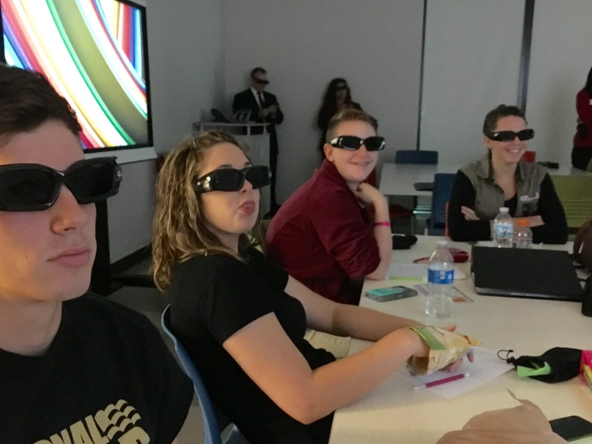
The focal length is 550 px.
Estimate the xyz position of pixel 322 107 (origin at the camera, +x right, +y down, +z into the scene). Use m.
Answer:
(0.34, -1.46, 7.08)

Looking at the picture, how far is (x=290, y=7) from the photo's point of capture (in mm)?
7017

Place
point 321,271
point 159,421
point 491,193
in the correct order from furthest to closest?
point 491,193 > point 321,271 > point 159,421

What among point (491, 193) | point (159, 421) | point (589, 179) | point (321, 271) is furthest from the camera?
point (589, 179)

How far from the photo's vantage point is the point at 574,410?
1107 mm

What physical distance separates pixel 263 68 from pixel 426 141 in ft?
7.53

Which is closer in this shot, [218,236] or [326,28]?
[218,236]

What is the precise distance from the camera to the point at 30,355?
80cm

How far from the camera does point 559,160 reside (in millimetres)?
6981

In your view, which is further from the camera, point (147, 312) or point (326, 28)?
point (326, 28)

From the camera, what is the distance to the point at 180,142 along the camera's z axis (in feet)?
5.00

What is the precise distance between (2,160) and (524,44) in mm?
7165

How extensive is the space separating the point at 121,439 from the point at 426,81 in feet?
22.3

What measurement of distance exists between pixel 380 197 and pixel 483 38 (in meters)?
5.40

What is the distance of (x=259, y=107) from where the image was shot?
680 centimetres

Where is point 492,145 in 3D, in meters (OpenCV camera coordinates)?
(0.96, -0.37, 2.76)

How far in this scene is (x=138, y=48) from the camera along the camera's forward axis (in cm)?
410

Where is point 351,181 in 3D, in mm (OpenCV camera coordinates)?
(222, -162, 2253)

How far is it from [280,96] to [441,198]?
392 cm

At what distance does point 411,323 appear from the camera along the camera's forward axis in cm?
152

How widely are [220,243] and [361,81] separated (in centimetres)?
605

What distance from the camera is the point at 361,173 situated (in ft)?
7.29

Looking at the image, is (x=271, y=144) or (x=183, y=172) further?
(x=271, y=144)
